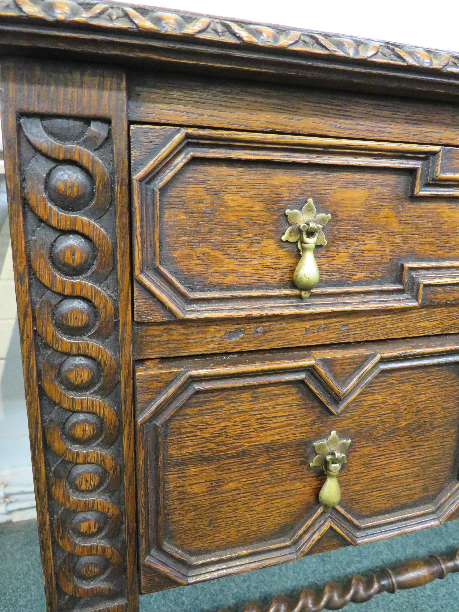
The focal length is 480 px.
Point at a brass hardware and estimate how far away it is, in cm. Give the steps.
Pixel: (306, 244)
Endpoints: (305, 299), (309, 198)
Span in pixels = √((309 - 305)² + (299 - 198)²) = 101 px
Physical span ≈ 6.5 cm
Distance = focal length × physical span / span in pixels = 480 × 6.5 / 101 = 30.9 cm
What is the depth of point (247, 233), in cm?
30.3
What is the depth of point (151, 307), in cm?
29.6
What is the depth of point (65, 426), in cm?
30.3
